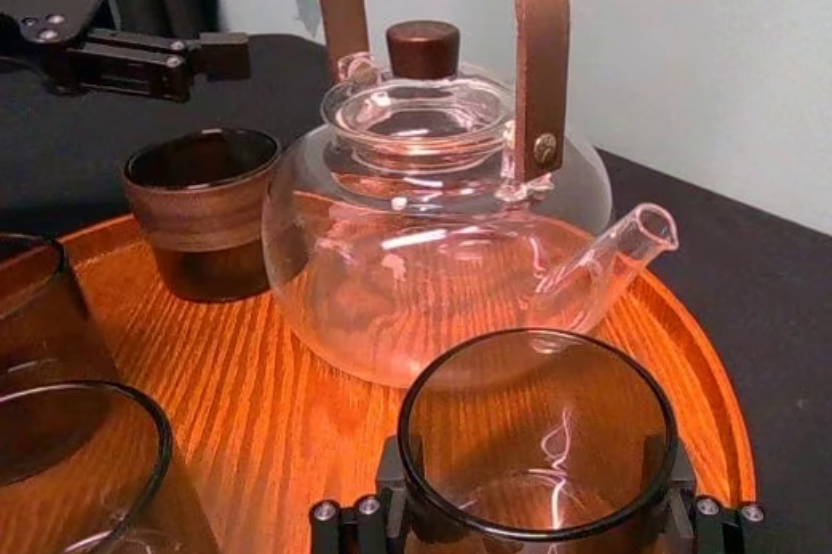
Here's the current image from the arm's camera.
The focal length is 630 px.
I'm wondering whether the dark material seen at column 420, row 47 is less wide than 1 centimeter. No.
Find the distance between the dark material seen at column 420, row 47 and the tray seen at column 281, row 433. Give it in centimetres. 14.6
